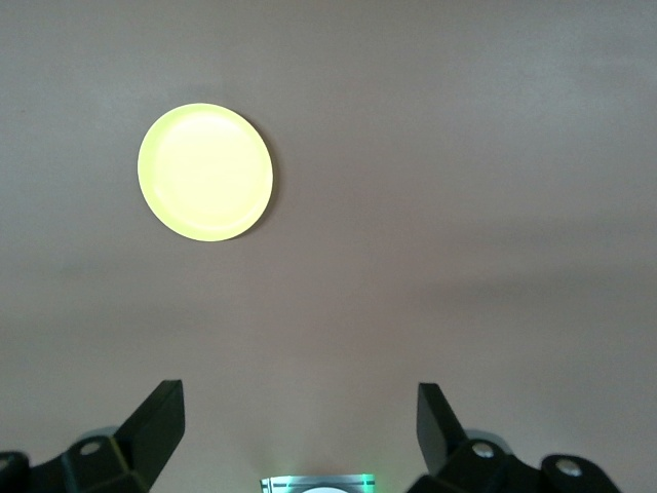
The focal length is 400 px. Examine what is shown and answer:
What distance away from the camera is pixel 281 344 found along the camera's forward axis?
618 mm

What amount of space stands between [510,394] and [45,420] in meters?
0.770

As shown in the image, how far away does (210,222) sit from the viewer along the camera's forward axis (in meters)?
0.565

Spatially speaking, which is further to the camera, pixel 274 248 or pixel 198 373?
pixel 198 373

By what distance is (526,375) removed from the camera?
2.036 ft

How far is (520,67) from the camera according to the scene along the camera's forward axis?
20.12 inches

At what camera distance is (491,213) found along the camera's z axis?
22.00 inches

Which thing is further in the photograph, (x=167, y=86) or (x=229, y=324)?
(x=229, y=324)

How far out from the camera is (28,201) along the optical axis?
0.571 metres

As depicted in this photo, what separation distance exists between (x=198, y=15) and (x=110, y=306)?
17.18 inches

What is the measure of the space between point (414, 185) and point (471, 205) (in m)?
0.087

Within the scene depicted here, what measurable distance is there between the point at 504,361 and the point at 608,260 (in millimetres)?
211

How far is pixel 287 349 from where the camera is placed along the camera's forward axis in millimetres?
620

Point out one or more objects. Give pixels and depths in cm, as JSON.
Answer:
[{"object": "round bright yellow plastic plate", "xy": [206, 172], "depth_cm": 54.9}]

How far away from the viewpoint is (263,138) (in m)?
0.541

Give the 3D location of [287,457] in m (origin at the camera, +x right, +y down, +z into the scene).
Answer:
(-0.073, 0.356, 0.670)

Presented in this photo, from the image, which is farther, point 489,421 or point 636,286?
point 489,421

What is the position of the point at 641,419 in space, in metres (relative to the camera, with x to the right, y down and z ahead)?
(0.499, 0.276, 0.635)
